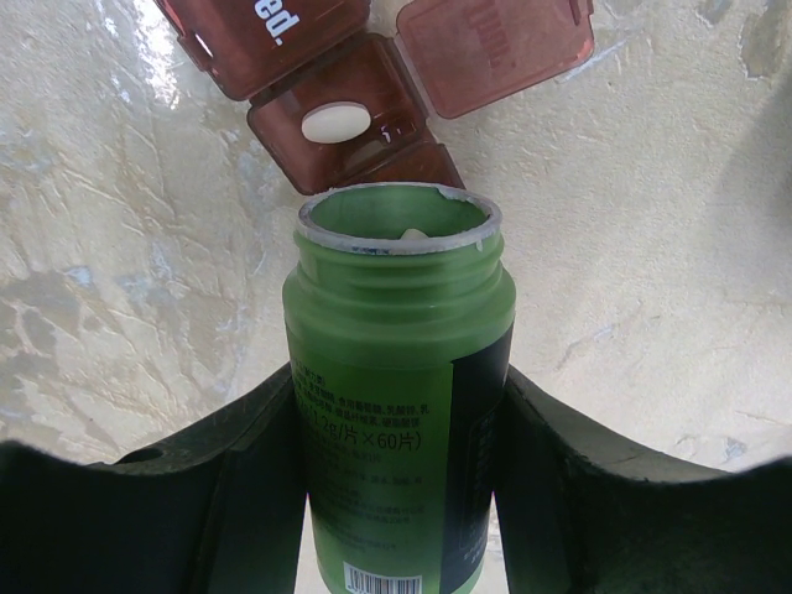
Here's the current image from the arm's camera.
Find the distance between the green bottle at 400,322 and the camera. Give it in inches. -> approx. 3 inches
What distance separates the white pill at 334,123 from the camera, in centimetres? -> approx. 12 centimetres
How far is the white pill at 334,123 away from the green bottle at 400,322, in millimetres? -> approx. 64 millimetres
